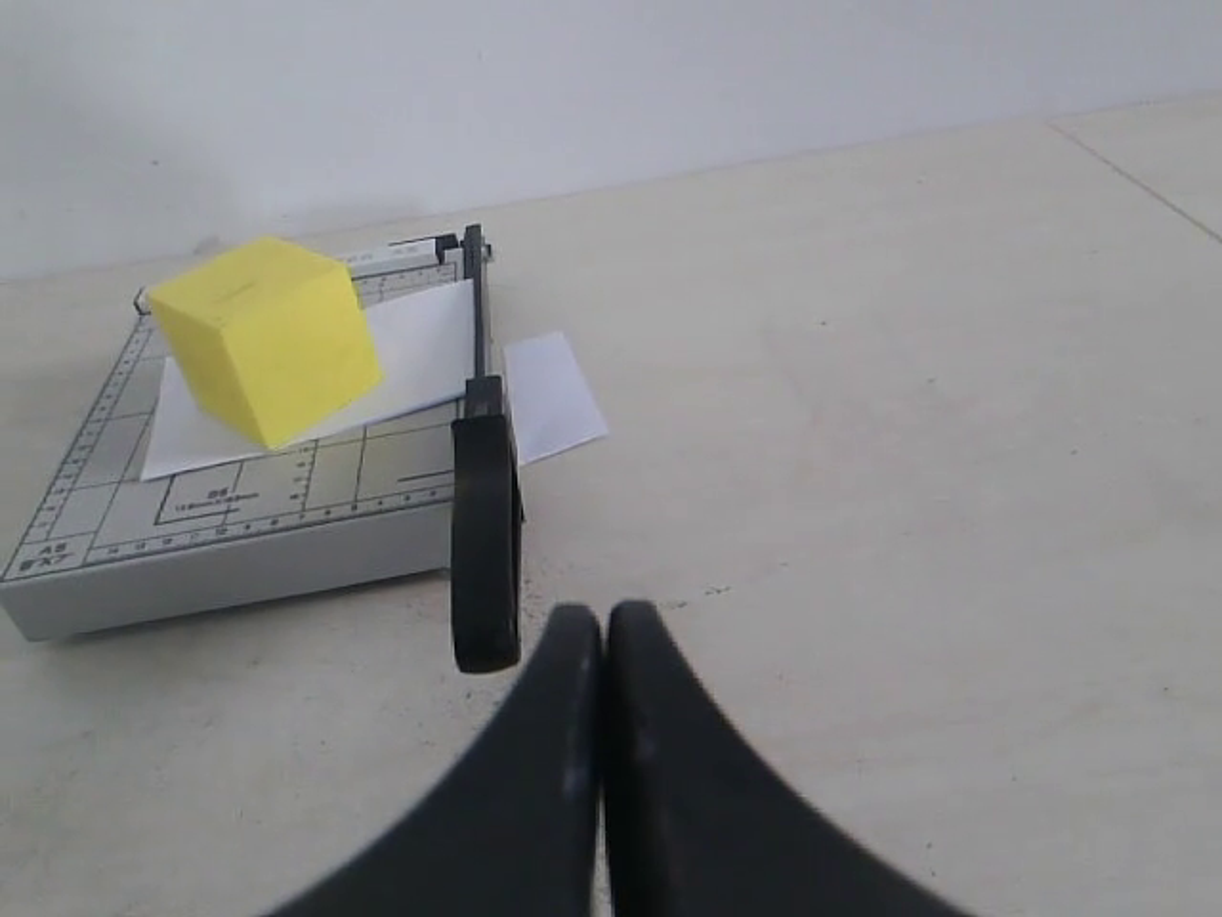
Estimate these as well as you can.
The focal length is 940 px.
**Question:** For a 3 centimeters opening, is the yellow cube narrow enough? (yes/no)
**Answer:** No

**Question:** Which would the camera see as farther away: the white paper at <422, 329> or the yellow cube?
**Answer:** The white paper

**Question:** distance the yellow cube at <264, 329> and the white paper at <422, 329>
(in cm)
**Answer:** 9.9 centimeters

